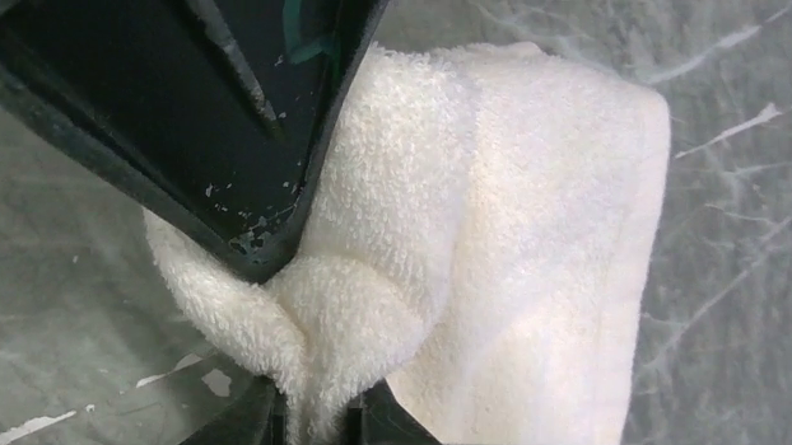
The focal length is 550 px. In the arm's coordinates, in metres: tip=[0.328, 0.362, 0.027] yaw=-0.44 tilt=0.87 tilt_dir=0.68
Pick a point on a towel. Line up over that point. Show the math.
Towel: pixel (479, 296)
Where the gripper would land: (302, 356)
Error right in the image: about 0.044 m
Error up in the image: about 0.020 m
Image right, in the arm's axes = (cos(yaw), sin(yaw)) = (cos(-0.44), sin(-0.44)) = (0.905, -0.426)
Image up, in the arm's axes = (-sin(yaw), cos(yaw)) = (0.426, 0.905)
Move = error right * image right + error up * image up = 0.044 * (0.905, -0.426) + 0.020 * (0.426, 0.905) = (0.048, -0.001) m
Target = tip + move = (0.328, 0.362) + (0.048, -0.001) = (0.376, 0.361) m
Distance to move = sqrt(0.048^2 + (-0.001)^2) = 0.048 m
Lined up already (within 0.02 m)? 0.048 >= 0.02, so no
